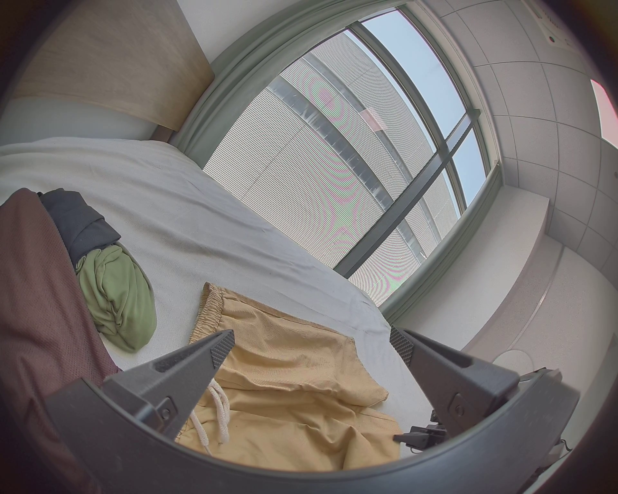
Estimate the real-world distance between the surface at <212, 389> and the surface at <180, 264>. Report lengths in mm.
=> Just about 230 mm.
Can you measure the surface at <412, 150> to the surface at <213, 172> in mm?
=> Close to 1661 mm.
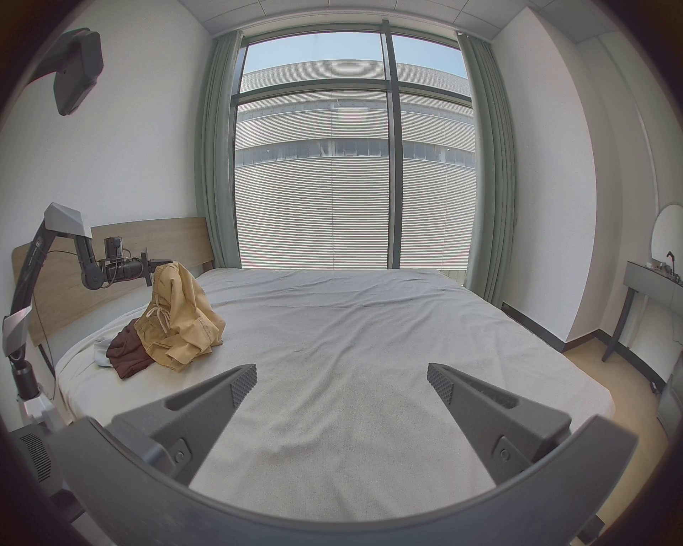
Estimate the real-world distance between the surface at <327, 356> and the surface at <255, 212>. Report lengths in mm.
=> Just about 1458 mm.
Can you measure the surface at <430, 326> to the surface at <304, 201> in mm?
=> Close to 1341 mm.
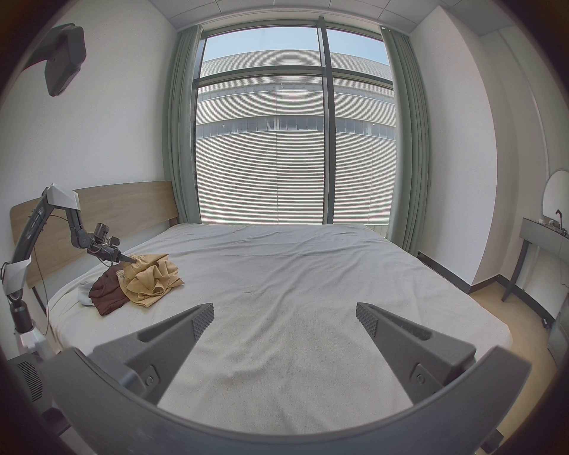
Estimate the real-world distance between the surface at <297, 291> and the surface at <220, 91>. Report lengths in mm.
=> Just about 2035 mm.
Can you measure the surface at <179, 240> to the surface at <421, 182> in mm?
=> Close to 2290 mm.
